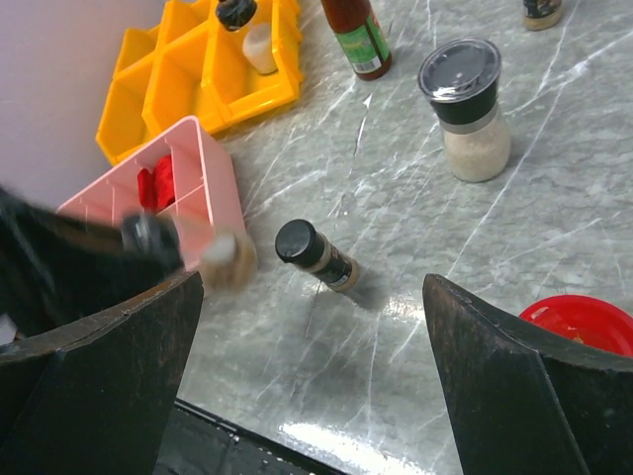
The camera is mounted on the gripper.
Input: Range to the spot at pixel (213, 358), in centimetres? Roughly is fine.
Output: 46 centimetres
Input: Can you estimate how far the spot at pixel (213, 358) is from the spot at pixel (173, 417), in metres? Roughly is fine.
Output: 0.08 metres
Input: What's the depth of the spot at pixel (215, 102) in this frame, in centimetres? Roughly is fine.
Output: 56 centimetres
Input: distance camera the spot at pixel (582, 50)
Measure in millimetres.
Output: 399 millimetres
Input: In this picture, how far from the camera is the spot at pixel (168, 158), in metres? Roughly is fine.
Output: 0.55 metres
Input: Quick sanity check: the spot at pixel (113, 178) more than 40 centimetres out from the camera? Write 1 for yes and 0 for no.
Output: 1
